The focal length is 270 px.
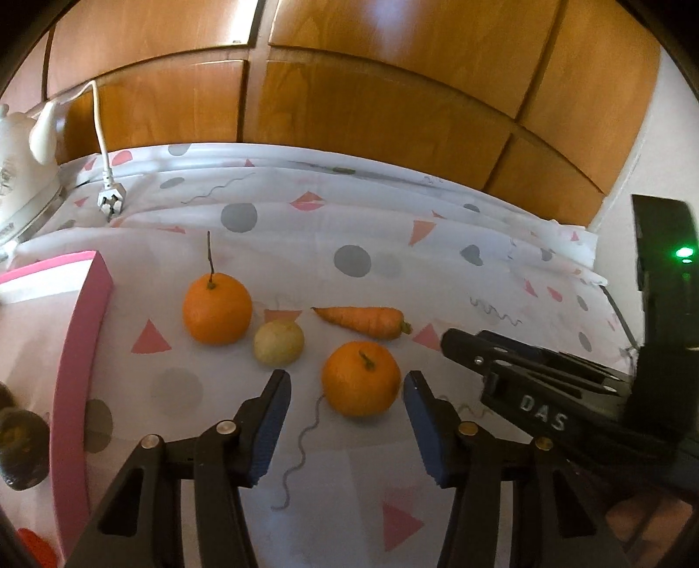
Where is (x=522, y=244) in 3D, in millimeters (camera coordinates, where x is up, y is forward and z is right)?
(72, 271, 214)

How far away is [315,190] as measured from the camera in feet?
0.880

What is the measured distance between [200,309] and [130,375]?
0.194 feet

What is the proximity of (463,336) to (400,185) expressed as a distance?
0.252 metres

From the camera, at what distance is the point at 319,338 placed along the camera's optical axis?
16.0 centimetres

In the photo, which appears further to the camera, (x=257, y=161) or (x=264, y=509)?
(x=257, y=161)

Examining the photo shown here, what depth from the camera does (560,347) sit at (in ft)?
0.703

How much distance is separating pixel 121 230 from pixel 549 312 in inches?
16.99

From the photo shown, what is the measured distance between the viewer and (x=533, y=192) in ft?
1.247

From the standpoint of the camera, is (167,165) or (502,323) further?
(167,165)

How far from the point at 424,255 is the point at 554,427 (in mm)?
199

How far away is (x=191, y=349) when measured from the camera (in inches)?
5.16

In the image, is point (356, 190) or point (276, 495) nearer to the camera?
point (276, 495)

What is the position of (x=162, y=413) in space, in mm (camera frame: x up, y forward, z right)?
(-54, 102, -92)

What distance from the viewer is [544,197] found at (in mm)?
388

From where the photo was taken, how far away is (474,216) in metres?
0.321

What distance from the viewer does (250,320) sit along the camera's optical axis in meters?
0.155
